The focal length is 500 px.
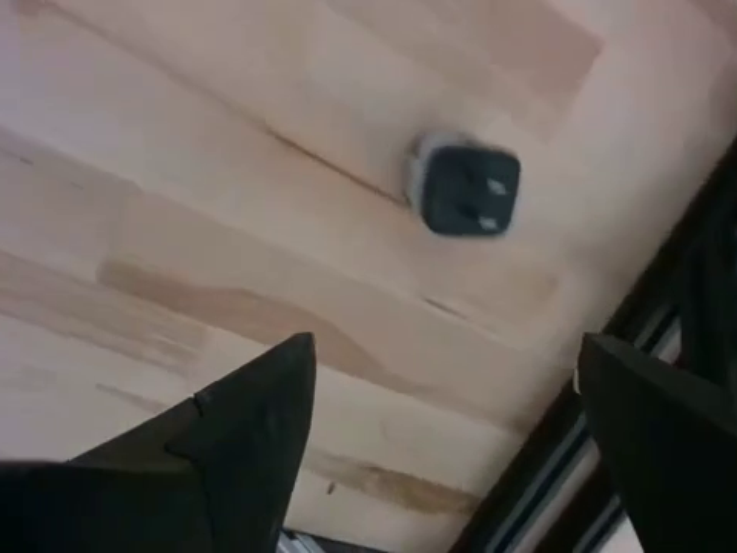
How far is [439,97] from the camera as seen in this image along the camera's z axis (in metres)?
0.19

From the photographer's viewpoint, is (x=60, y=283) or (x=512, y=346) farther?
(x=512, y=346)

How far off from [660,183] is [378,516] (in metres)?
0.21

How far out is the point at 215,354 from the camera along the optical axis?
0.708 feet

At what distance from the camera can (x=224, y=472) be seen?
0.07 m

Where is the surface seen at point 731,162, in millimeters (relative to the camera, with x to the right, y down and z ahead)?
(162, -51, 208)

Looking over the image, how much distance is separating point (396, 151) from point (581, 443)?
0.17 metres

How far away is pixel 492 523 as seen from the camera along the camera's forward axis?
260mm

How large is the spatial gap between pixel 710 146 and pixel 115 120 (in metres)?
0.24

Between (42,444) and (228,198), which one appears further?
(42,444)

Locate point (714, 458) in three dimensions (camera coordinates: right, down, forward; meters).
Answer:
(0.047, 0.025, 0.064)

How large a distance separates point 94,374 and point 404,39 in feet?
0.59

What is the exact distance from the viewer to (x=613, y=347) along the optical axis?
0.09m

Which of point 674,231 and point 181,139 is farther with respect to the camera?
point 674,231

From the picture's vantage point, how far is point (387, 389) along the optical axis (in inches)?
9.14

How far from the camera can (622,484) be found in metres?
0.09

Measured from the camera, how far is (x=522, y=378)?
0.24 m
